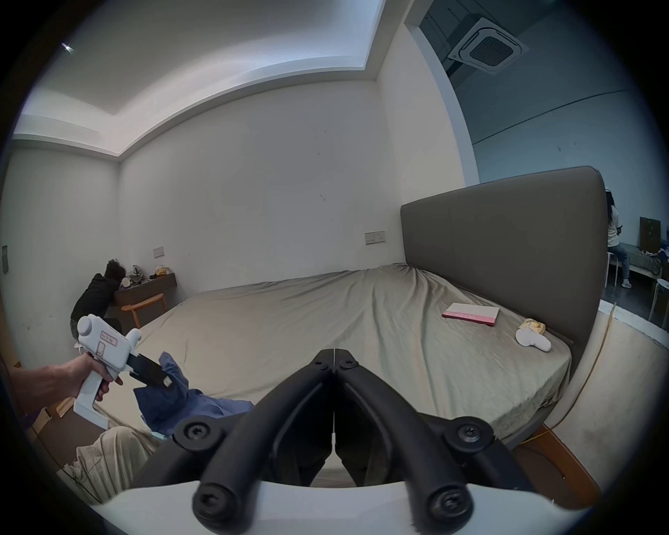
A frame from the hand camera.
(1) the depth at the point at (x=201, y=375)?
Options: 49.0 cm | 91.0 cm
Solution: 49.0 cm
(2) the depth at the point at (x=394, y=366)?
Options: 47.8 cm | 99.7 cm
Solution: 47.8 cm
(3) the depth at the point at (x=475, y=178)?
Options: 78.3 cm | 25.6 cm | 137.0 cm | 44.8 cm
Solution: 78.3 cm
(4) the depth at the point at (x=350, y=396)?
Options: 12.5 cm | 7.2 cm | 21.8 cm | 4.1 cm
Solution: 7.2 cm
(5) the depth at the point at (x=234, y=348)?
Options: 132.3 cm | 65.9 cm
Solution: 65.9 cm
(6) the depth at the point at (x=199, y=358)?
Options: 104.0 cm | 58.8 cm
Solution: 58.8 cm
